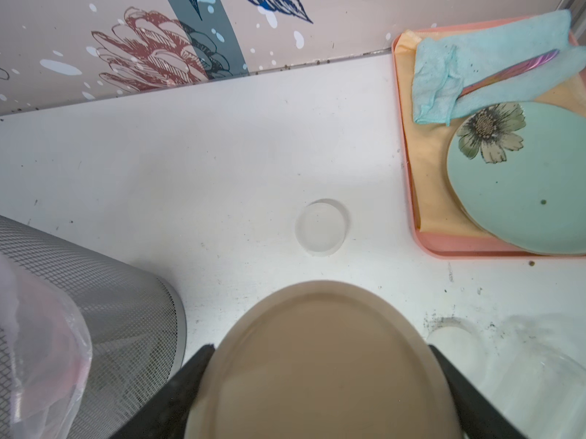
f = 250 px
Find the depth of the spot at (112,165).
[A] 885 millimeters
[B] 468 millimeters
[B] 468 millimeters

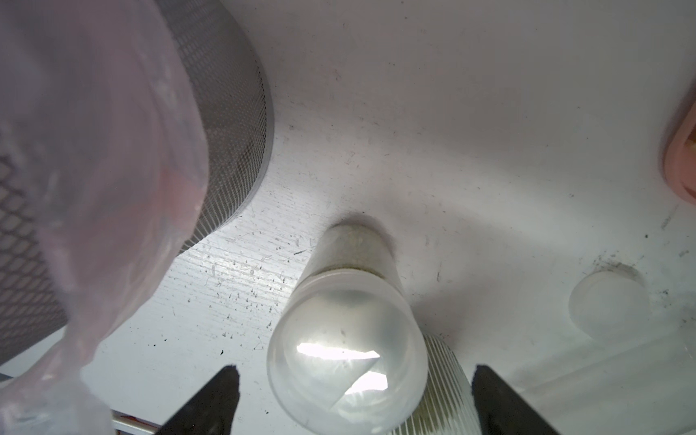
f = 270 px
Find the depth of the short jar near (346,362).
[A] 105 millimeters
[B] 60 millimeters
[A] 105 millimeters

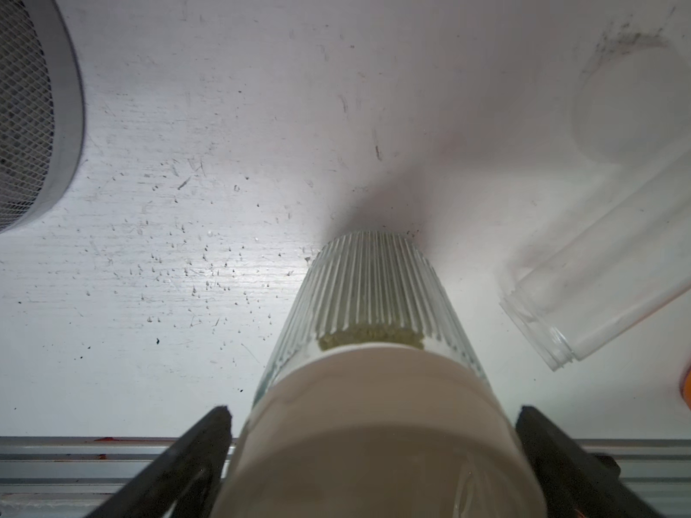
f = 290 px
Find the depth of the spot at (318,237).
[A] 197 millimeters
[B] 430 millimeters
[A] 197 millimeters

